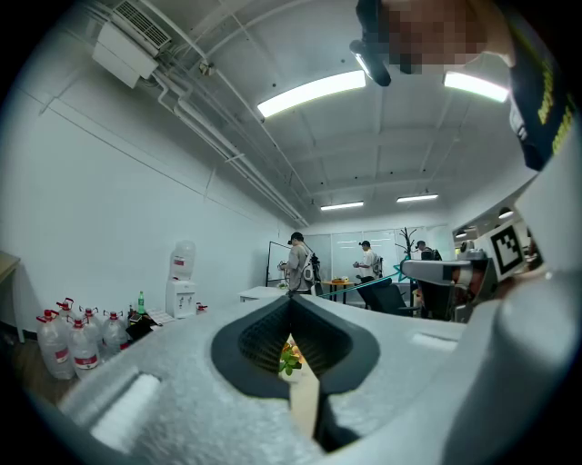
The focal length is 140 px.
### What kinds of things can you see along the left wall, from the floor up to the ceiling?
Large plastic jugs, a green bottle, a water dispenser, a wall-mounted white unit and pipes

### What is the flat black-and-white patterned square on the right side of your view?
A fiducial marker

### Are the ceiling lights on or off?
On

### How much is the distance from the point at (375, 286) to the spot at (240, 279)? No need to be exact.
2.3 metres.

